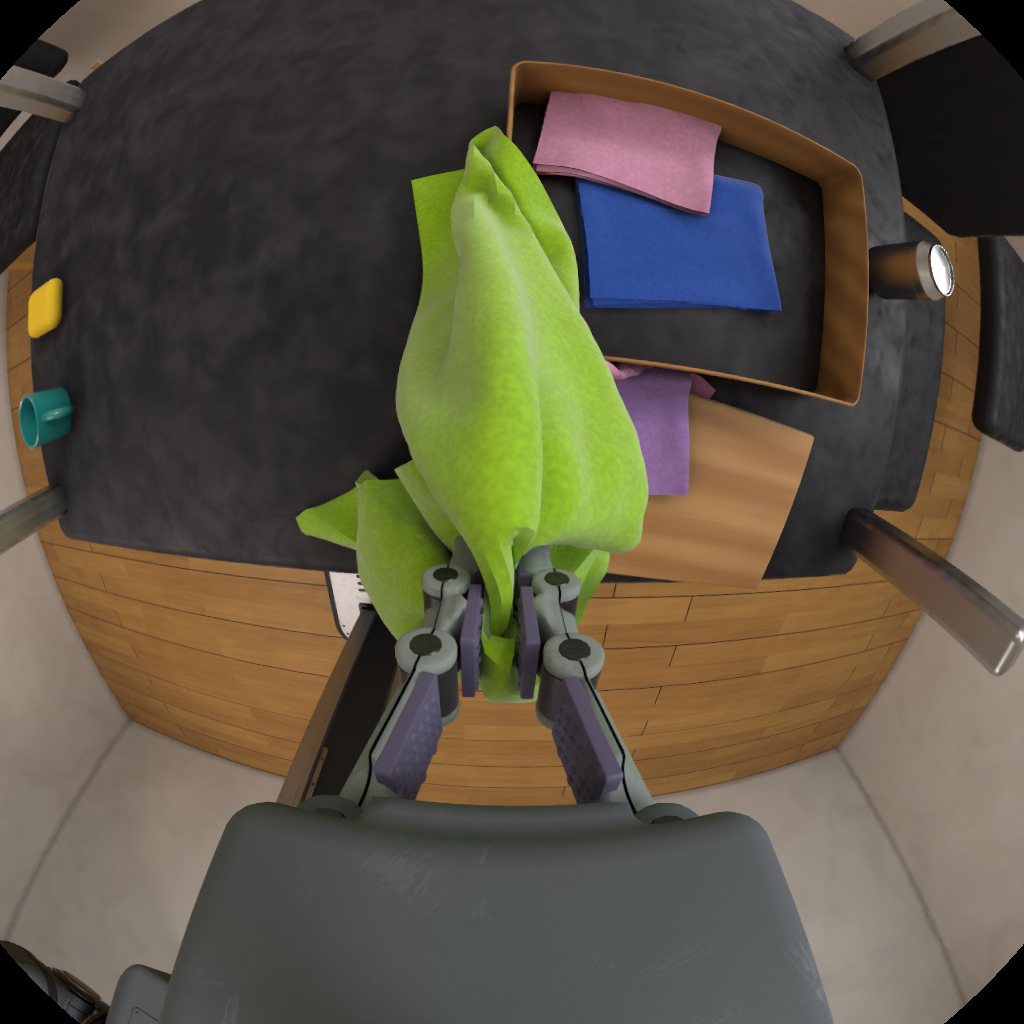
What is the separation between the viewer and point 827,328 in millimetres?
281

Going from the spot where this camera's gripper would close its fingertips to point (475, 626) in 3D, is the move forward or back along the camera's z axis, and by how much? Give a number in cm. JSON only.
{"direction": "back", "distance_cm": 3.8}

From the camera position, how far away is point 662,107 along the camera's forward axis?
194 mm

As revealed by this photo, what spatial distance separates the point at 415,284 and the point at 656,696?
5.862 feet

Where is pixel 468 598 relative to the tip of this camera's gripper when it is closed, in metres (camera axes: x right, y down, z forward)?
(-0.008, -0.001, -0.027)

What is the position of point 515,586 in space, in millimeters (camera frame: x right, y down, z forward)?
(1, 24, 128)

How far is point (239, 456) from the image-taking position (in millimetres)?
330

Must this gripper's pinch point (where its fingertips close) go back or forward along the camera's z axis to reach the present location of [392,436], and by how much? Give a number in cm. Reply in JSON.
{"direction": "forward", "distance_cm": 19.1}

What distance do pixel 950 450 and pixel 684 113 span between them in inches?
89.47

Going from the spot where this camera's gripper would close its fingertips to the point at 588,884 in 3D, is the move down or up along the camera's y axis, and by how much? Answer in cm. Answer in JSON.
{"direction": "down", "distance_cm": 1.7}

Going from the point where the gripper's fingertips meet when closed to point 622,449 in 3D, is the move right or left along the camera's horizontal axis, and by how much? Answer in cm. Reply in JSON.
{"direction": "right", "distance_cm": 4.8}

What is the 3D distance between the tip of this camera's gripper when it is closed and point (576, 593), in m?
0.031

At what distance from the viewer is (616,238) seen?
0.264 metres

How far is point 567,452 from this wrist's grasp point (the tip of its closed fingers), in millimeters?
51

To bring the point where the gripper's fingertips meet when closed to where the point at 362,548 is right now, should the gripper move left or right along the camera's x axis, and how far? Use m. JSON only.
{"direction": "left", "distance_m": 0.071}

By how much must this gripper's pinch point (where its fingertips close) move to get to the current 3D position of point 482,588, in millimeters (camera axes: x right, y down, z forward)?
(-5, -1, -12)

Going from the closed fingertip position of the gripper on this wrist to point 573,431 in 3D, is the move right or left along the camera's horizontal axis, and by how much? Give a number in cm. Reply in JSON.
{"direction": "right", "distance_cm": 2.6}

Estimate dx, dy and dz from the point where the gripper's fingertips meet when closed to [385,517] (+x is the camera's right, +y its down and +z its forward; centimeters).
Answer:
(-5.6, -2.3, 4.7)

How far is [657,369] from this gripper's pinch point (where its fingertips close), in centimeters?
23.8

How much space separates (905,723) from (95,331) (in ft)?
11.976
